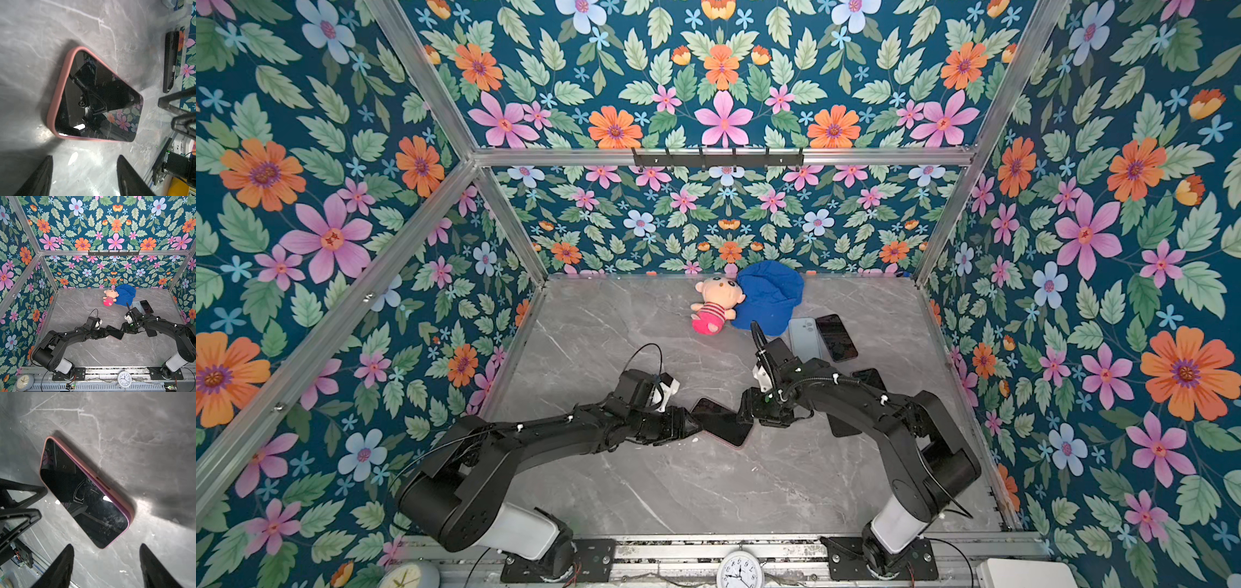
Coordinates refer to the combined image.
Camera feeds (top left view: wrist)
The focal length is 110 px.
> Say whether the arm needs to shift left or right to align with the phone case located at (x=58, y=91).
Relative to the end effector, the phone case located at (x=58, y=91) falls on the left.
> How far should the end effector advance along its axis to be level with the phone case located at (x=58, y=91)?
In the gripper's forward direction, the gap from the tips to the phone case located at (x=58, y=91) measures 19 mm.
